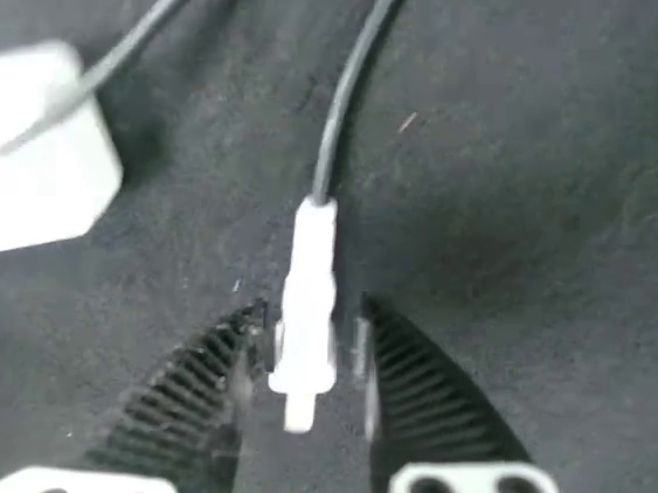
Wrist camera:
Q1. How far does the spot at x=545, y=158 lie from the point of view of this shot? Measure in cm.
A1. It's 11.1 cm away.

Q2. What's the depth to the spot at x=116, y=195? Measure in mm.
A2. Around 117 mm.

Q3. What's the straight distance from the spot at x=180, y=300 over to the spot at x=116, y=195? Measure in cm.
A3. Approximately 3.1 cm.

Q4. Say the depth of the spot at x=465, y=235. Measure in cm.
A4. It's about 12.1 cm away.

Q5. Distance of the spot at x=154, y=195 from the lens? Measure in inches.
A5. The camera is 4.6 in from the spot at x=154, y=195.

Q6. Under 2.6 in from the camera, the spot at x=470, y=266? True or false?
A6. false

